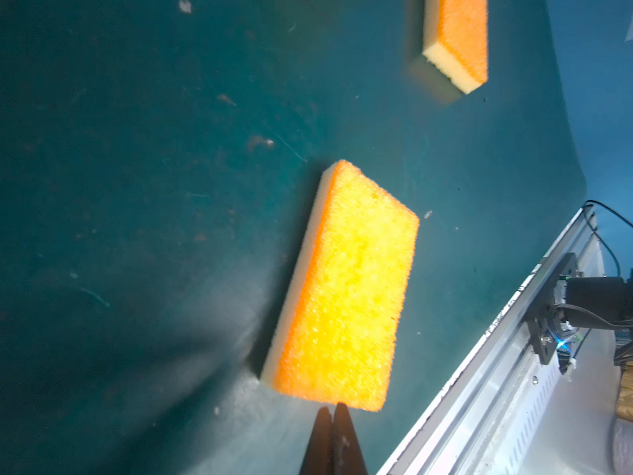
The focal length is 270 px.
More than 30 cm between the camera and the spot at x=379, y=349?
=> No.
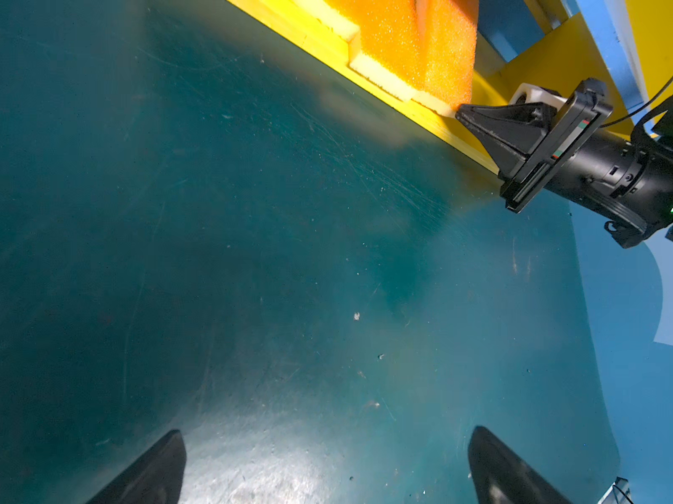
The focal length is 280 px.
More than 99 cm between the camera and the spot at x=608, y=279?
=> No.
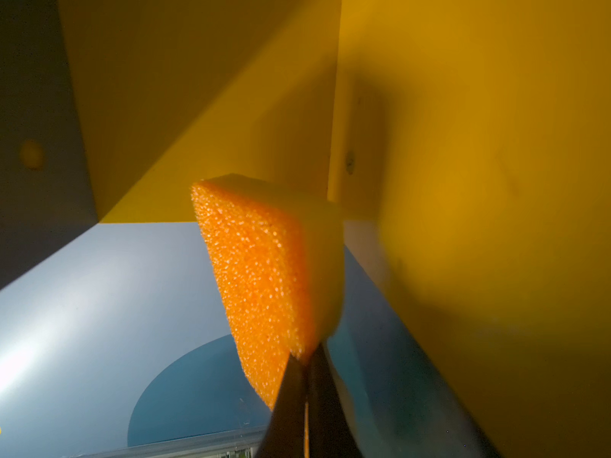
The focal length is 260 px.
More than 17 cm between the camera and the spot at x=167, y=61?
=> No.
